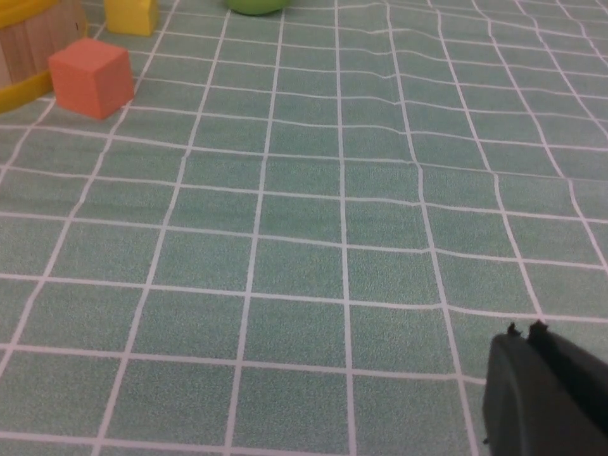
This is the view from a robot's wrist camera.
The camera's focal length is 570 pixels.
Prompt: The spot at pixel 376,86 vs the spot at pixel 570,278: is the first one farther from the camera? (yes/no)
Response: yes

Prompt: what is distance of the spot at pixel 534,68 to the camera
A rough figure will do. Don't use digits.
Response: forty-seven centimetres

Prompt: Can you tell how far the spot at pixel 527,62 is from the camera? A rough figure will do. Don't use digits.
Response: forty-eight centimetres

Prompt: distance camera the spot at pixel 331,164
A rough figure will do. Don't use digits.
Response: thirty-six centimetres

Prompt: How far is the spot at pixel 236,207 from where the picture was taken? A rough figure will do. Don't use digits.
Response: thirty-two centimetres

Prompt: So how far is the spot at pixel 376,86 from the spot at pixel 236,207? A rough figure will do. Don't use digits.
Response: seventeen centimetres

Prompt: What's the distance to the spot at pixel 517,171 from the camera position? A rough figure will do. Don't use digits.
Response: thirty-seven centimetres

